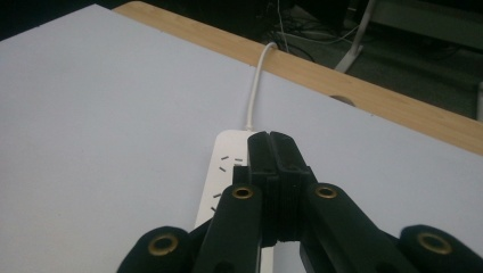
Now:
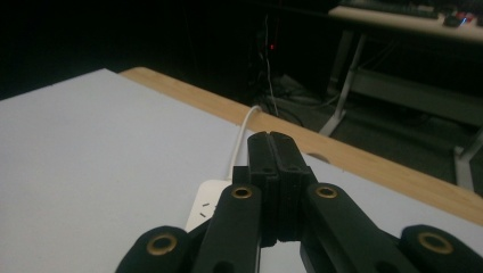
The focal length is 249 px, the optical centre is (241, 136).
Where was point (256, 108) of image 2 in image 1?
[271, 45]
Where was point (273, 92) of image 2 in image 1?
[284, 27]
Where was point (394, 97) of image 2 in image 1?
[421, 27]
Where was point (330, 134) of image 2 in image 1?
[346, 71]
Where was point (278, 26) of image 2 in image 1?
out of view
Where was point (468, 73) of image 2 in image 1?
out of view
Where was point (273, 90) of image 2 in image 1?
[284, 24]
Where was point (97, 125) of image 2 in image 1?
[96, 72]
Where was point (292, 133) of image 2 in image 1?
[313, 74]
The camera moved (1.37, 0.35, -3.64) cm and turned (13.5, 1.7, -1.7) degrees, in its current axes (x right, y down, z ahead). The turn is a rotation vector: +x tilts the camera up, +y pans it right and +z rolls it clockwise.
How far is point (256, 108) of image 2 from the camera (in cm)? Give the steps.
Same point in image 1: (271, 45)
Lens distortion: small
Corrected for the turn = (271, 45) rotated by (-13.5, -1.7, 1.7) degrees = (264, 108)
Disparity in x = 264 − 256 = 8 px, too small to triangulate
Depth ≈ 51.8 cm
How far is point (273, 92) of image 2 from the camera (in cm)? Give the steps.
Same point in image 1: (284, 27)
Lens distortion: small
Corrected for the turn = (284, 27) rotated by (-13.5, -1.7, 1.7) degrees = (276, 93)
Disparity in x = 276 − 273 = 3 px, too small to triangulate
Depth ≈ 217.7 cm
